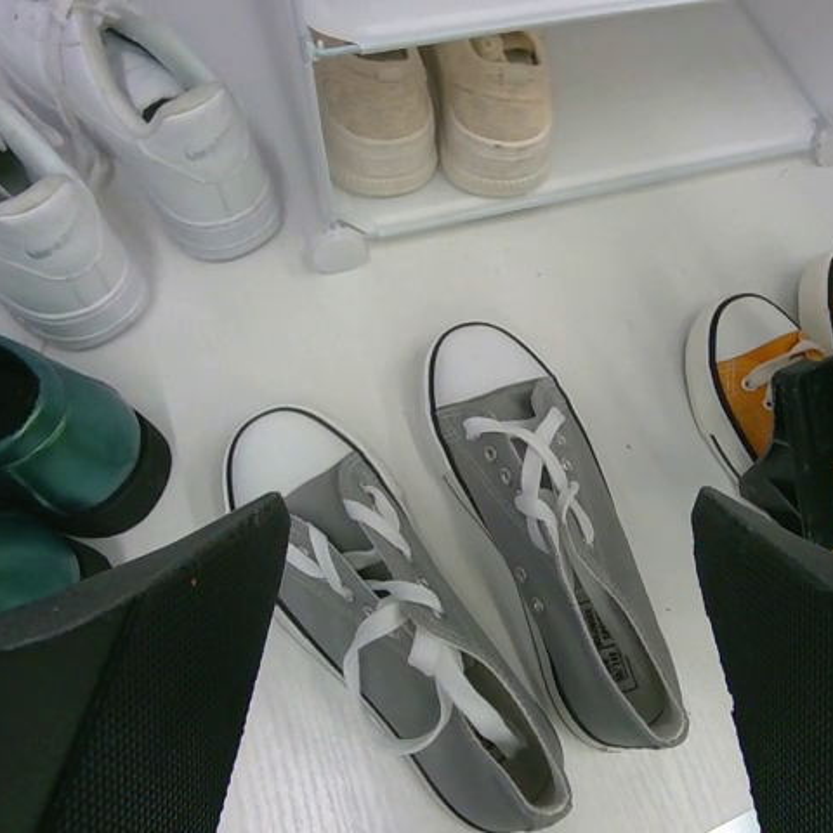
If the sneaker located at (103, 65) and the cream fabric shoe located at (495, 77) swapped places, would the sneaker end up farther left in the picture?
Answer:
no
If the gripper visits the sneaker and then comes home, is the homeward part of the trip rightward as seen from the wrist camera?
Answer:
yes
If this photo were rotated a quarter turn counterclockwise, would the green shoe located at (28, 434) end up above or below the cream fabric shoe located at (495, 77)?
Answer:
below
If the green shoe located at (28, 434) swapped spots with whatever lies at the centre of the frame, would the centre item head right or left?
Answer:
left
